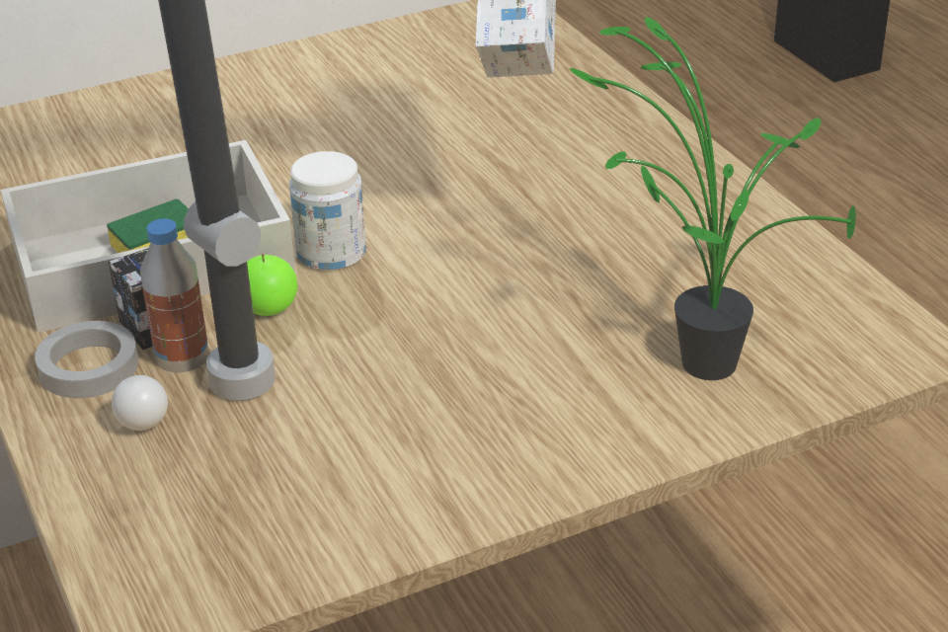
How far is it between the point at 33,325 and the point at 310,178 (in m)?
0.354

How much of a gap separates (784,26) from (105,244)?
2.477m

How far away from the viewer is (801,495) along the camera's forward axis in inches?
106.36

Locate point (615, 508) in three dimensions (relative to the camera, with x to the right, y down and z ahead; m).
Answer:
(0.138, 0.187, 1.567)

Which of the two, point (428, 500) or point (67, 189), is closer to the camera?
point (428, 500)

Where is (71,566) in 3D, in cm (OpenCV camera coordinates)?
(-37.6, 23.4, 150.1)

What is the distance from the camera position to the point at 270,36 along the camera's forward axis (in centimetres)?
236.2

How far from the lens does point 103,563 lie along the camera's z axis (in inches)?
59.19

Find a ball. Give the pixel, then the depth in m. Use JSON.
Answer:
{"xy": [139, 402], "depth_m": 1.623}

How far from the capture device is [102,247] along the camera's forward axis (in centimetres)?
193.5

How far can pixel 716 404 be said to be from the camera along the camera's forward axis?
167.4cm

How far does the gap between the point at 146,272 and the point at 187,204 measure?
1.126 feet

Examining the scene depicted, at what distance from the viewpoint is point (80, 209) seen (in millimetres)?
1953

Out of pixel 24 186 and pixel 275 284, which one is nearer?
pixel 275 284

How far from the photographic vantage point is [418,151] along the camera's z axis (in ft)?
6.924

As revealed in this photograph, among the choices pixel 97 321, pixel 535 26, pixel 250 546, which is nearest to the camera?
pixel 250 546

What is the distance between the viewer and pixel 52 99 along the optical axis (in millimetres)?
2250

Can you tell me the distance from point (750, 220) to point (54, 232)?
2.783 ft
